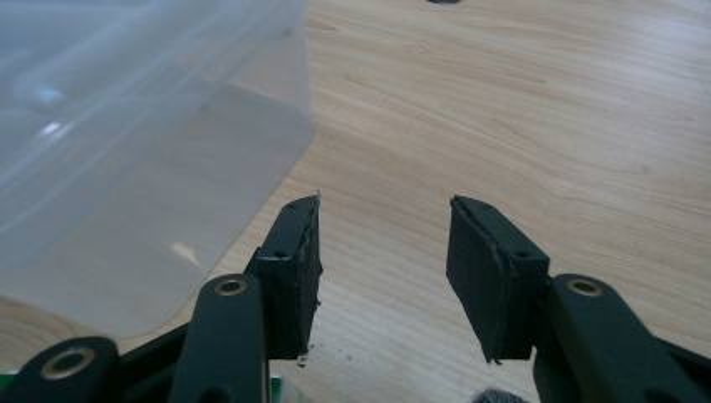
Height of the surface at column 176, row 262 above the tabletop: 23 mm.
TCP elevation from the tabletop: 82 mm.
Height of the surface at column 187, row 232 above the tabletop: 33 mm.
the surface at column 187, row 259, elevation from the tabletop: 18 mm.
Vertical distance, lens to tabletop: 179 mm.
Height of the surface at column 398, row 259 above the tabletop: 0 mm.
